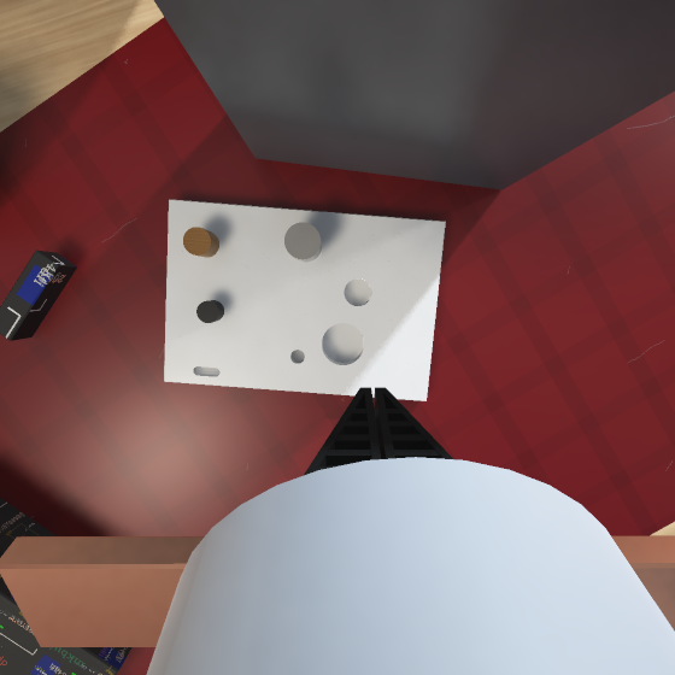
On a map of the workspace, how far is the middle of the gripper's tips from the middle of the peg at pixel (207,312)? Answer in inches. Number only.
4
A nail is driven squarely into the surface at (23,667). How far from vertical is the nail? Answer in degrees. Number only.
0
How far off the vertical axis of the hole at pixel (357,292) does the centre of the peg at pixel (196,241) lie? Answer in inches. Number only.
4
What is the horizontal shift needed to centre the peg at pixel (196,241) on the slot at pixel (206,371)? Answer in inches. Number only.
3
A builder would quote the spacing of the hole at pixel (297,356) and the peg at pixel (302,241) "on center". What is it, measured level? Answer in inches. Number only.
3
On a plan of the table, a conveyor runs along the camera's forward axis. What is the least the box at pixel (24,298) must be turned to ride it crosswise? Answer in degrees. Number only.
54
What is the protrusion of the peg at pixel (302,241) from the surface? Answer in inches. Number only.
1
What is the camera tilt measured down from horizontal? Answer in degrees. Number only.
83
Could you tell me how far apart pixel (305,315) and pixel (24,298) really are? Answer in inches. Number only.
7
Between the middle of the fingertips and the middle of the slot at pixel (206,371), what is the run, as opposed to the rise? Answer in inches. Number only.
4
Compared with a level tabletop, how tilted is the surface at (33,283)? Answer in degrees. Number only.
0
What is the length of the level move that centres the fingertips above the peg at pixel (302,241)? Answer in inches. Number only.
3
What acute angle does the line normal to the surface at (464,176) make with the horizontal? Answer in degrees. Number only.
0
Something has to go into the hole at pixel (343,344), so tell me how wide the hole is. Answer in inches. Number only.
1
